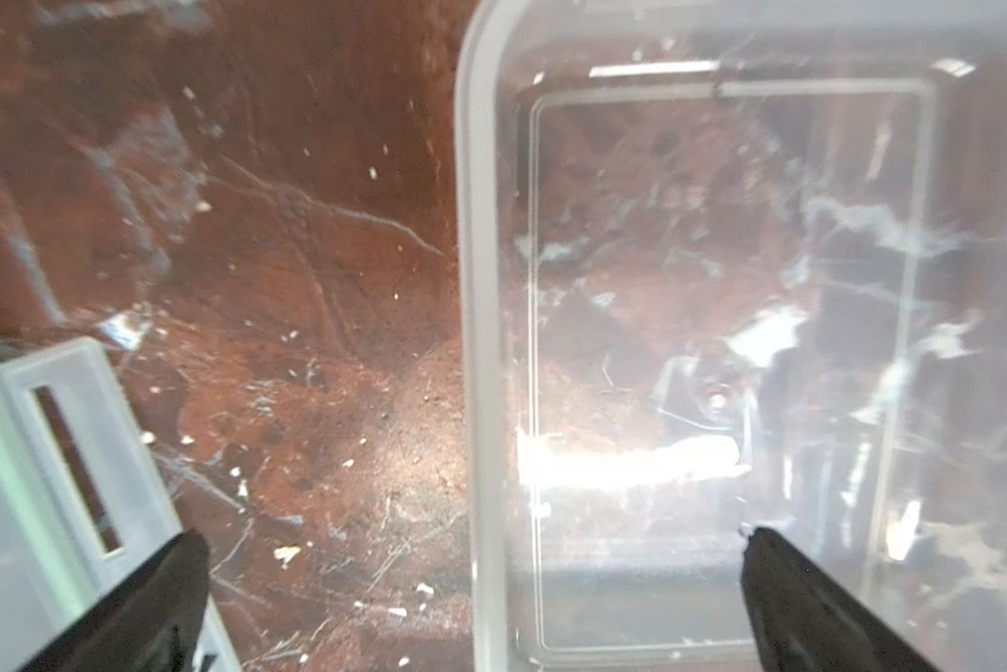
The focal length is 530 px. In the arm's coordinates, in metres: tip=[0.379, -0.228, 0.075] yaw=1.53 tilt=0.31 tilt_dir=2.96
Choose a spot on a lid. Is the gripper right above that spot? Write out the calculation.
Lid: at (847, 140)
Spot straight below the gripper: (466, 418)
Offset right in the picture ≈ 0.098 m
Offset up in the picture ≈ 0.072 m
Picture right, in the arm's axes = (cos(yaw), sin(yaw)) = (cos(1.53), sin(1.53)) = (0.041, 0.999)
Picture up, in the arm's axes = (-sin(yaw), cos(yaw)) = (-0.999, 0.041)
Move = offset right · picture right + offset up · picture up = 0.098 · (0.041, 0.999) + 0.072 · (-0.999, 0.041) = (-0.068, 0.101) m
Goal = tip + move = (0.379, -0.228) + (-0.068, 0.101) = (0.311, -0.127) m
Length of the move = √((-0.068)² + 0.101²) = 0.122 m
Lined up (within 0.02 m)? 0.122 ≥ 0.02, so no
